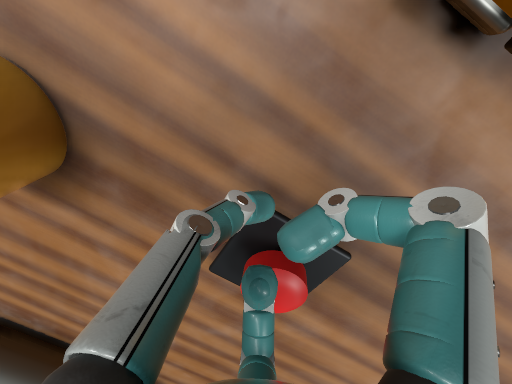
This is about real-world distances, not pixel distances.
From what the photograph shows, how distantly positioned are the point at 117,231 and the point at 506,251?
34.6cm

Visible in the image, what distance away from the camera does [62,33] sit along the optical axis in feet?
0.471

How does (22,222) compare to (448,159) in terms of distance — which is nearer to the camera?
(448,159)

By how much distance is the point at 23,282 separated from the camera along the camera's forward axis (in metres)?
0.293

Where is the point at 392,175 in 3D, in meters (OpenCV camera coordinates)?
(0.099, -0.012, 0.163)

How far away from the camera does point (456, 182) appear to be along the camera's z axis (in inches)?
6.30

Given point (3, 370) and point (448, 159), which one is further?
point (3, 370)

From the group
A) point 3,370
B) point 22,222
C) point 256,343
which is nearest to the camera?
point 256,343

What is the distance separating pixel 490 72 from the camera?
0.127 m

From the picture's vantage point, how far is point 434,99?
137 mm

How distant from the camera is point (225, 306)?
26.6 centimetres

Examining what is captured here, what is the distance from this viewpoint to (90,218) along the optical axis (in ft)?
0.726

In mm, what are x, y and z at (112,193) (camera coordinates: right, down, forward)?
(-129, 1, 203)

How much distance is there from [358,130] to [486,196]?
108 millimetres

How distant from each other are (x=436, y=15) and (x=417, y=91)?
37 mm

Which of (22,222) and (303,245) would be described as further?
(22,222)

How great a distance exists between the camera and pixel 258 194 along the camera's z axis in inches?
4.89

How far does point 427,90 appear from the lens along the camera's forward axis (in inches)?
5.31

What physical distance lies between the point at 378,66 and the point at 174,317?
15.9cm

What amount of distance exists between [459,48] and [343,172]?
91mm

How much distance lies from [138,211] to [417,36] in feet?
0.786

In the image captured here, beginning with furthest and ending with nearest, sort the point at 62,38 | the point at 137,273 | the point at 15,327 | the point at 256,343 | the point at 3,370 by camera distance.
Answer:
the point at 15,327, the point at 3,370, the point at 62,38, the point at 256,343, the point at 137,273

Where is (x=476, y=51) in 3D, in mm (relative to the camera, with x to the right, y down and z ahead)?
(121, -77, 123)
